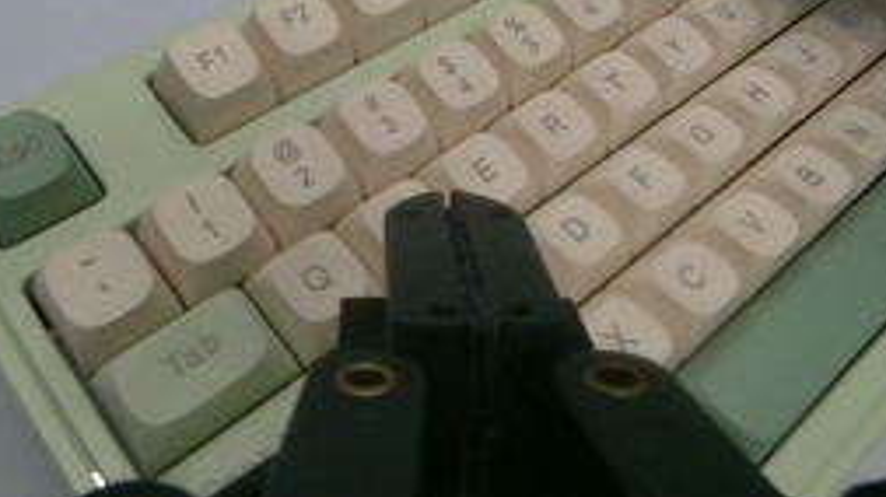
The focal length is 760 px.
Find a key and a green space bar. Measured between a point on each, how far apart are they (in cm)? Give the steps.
Key: pixel (211, 362), depth ≈ 11.4 cm
Green space bar: pixel (761, 372), depth ≈ 12.4 cm
Gap across the image ≈ 8.8 cm
Depth gap = 12.4 - 11.4 = 1.0 cm
Distance = √(gap across the image² + depth gap²) = √(8.8² + 1.0²) = 8.9 cm
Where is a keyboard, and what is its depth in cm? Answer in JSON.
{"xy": [786, 159], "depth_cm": 14.9}
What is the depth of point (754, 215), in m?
0.140
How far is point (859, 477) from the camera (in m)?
0.142
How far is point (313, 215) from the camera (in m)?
0.131
